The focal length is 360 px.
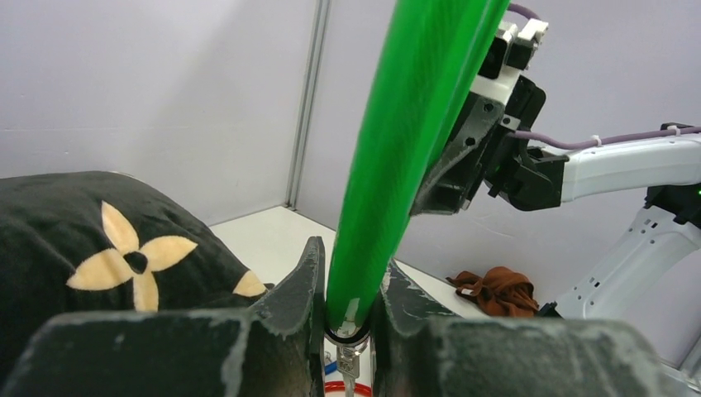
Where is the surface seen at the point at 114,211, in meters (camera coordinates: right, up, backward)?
(-0.316, -0.015, -0.463)

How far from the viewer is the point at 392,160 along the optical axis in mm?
65

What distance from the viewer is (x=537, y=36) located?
0.281 meters

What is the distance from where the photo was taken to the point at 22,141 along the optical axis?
0.534 meters

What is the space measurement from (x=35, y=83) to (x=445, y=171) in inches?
24.41

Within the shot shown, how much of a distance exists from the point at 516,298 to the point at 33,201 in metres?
0.830

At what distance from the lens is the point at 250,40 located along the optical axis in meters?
0.812

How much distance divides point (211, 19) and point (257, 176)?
401 millimetres

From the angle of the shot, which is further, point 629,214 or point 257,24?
point 257,24

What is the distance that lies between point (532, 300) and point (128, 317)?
2.890 ft

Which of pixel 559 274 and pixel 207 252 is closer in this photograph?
pixel 207 252

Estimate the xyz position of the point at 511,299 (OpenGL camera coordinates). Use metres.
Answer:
(0.334, -0.215, -0.765)

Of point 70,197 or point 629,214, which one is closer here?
point 70,197

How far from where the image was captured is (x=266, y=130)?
95.3cm

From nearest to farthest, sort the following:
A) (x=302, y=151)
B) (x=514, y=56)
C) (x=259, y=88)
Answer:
(x=514, y=56) → (x=259, y=88) → (x=302, y=151)

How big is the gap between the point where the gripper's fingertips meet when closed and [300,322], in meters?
0.082

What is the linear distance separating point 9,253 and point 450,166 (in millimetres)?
424

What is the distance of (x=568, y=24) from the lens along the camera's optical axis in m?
0.690

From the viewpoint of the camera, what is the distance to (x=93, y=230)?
1.380ft

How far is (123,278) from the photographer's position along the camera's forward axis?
0.417 metres

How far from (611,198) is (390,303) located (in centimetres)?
81.7

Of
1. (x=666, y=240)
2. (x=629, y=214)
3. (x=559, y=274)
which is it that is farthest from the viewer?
(x=559, y=274)

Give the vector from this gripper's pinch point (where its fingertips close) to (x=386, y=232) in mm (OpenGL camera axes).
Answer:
(8, 12, 74)

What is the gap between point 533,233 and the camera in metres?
0.804

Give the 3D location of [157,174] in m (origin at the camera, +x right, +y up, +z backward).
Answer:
(-0.411, 0.053, -0.734)

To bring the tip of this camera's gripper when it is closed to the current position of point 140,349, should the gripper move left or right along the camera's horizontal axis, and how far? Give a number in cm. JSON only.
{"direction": "left", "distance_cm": 1.8}

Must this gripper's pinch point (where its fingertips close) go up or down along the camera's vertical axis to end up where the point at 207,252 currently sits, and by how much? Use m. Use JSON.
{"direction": "down", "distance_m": 0.058}
